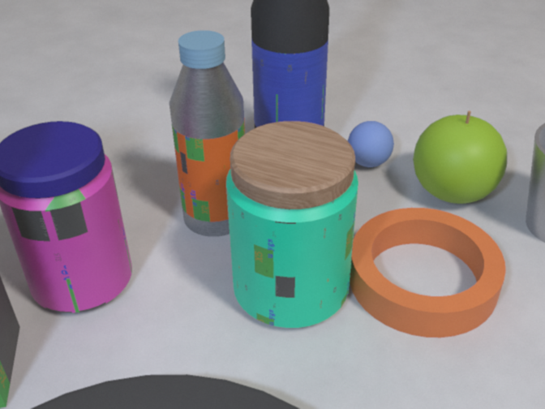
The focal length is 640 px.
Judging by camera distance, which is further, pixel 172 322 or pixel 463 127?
pixel 463 127

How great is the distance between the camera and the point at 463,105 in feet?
2.10

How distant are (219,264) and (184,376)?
116 mm

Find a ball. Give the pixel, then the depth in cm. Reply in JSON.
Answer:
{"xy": [371, 144], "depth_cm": 53.4}

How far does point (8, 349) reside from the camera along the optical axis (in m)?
0.39

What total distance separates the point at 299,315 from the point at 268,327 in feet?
0.09

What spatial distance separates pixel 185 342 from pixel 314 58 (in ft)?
0.75

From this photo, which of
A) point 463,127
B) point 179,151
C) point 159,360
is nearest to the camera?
point 159,360

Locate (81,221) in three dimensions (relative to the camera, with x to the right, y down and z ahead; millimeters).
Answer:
(-114, 10, 385)

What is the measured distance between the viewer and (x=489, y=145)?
479 millimetres

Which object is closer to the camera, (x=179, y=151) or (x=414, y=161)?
(x=179, y=151)

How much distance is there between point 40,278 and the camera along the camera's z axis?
40.9 centimetres

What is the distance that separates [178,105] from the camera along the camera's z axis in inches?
17.00

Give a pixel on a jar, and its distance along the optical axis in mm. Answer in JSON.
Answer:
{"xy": [62, 214], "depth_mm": 376}

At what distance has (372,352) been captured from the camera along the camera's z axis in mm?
405

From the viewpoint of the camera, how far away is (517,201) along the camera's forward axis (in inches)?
20.54

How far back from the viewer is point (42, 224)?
37.7 centimetres

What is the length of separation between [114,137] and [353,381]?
33.6 cm

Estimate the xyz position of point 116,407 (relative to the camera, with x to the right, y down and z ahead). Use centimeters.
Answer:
(-8.6, 11.2, 35.5)
